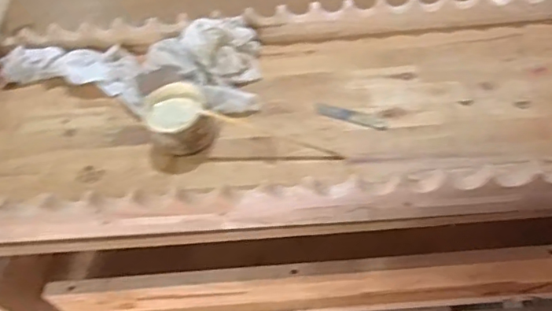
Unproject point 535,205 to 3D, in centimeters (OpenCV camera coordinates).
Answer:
(29.8, 5.6, 53.9)

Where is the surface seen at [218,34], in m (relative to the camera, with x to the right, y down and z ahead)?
(-0.076, -0.172, 0.755)

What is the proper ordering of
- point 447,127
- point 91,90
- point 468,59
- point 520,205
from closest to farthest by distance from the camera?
point 520,205, point 447,127, point 468,59, point 91,90

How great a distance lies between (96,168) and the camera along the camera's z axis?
69.1 cm

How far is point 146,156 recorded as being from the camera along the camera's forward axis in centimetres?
68.6

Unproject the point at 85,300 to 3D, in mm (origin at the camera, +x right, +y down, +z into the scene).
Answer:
(-255, 200, 716)

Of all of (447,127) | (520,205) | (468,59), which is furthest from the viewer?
(468,59)

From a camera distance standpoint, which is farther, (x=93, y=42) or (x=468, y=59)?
(x=93, y=42)

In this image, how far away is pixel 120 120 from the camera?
0.745m

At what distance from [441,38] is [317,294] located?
0.414 m

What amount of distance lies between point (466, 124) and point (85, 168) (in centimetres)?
49.9

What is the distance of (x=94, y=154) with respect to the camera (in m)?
0.701

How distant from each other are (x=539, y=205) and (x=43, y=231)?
58.2cm

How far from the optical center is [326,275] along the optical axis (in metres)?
0.665

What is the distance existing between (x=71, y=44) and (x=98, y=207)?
0.331 m

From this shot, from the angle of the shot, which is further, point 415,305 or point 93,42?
point 93,42

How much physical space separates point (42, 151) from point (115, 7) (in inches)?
15.76

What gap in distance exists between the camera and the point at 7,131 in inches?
30.20

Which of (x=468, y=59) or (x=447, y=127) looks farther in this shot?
(x=468, y=59)

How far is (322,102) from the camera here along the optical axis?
2.264ft

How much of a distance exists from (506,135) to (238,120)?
13.78 inches

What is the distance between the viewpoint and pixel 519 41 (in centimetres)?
70.2

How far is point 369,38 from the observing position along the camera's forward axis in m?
0.761
